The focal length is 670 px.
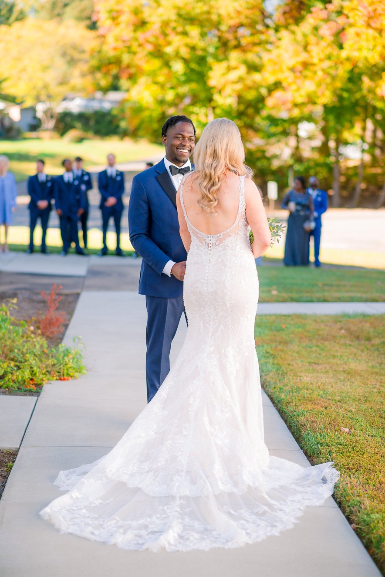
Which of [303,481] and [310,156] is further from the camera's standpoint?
[310,156]

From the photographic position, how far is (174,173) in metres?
4.64

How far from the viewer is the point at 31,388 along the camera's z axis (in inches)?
239

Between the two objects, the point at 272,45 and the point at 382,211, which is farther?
the point at 382,211

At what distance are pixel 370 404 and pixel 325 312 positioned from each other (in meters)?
4.25

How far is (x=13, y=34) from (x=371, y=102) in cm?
3490

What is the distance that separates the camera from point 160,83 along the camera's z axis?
29453 mm

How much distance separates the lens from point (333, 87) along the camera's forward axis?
24.8 metres

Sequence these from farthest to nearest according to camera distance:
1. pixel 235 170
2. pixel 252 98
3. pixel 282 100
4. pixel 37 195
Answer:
pixel 252 98, pixel 282 100, pixel 37 195, pixel 235 170

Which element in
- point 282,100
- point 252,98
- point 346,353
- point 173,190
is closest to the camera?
point 173,190

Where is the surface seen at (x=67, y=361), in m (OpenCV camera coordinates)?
(-1.22, 0.71, 6.49)

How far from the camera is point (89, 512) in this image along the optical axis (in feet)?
11.6

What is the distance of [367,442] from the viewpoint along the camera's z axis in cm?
479

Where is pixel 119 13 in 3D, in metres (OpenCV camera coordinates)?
(-2.80, -10.62, 25.78)

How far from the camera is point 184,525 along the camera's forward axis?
3428 millimetres

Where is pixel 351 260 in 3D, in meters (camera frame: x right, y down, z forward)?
(4.18, -0.74, 17.53)

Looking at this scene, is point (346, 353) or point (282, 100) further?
point (282, 100)

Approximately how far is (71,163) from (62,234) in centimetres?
177

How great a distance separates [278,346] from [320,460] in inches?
131

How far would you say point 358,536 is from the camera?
350cm

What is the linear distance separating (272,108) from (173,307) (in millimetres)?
26619

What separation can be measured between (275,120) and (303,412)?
3001 cm

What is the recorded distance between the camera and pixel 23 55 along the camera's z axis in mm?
58312
